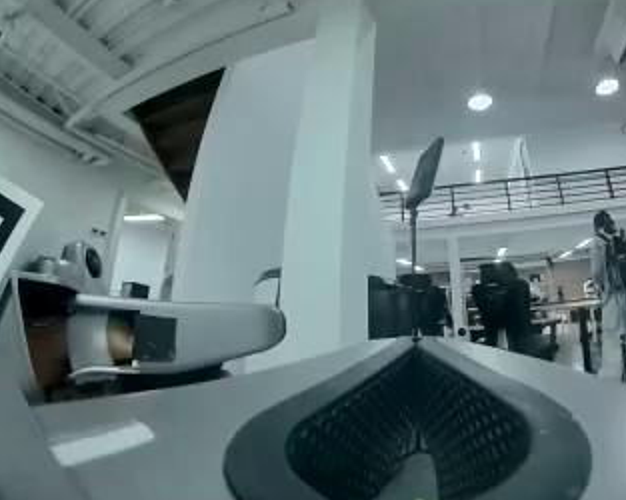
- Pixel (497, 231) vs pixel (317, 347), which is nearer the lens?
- pixel (317, 347)
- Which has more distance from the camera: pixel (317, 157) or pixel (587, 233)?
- pixel (587, 233)
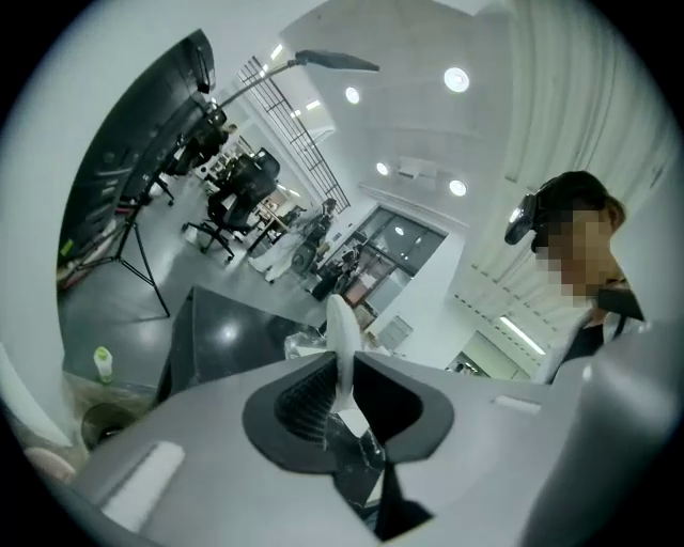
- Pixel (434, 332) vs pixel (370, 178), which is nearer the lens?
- pixel (434, 332)
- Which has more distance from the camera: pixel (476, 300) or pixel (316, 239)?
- pixel (476, 300)
